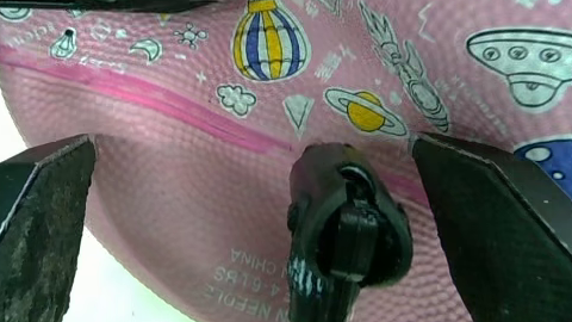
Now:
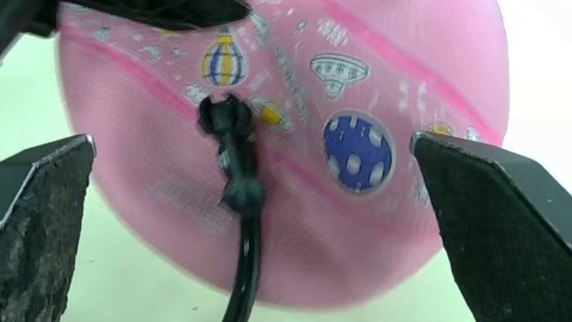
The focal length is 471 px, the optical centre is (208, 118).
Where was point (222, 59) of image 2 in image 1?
[264, 36]
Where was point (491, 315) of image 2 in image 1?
on the gripper
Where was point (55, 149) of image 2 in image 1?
on the gripper
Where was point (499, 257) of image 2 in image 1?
on the gripper
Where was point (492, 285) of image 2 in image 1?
on the gripper
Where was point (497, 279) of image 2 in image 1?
on the gripper
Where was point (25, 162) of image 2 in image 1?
on the gripper
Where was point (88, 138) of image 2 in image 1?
on the gripper
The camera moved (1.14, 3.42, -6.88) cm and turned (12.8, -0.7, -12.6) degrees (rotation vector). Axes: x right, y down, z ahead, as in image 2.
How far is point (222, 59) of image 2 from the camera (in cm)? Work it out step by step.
In image 1: (264, 36)
Lens distortion: small
Corrected for the turn = (264, 36) rotated by (-12.8, 0.7, 12.6) degrees = (274, 156)
Parallax in y = 156 - 59 = 97 px
Pixels from centre = 156 - 118 = 38 px
Depth = (focal length * move down - pixels from centre * move ahead) / parallax = (471 * 3.42 - 38 * (-6.88)) / 97 = (1610.82 - (-261.44)) / 97 = 1872.26 / 97 = 19.3 cm
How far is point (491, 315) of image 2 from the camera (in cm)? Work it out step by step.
In image 1: it moves with the camera, so can't triangulate
Depth by eye ≈ 7.6 cm
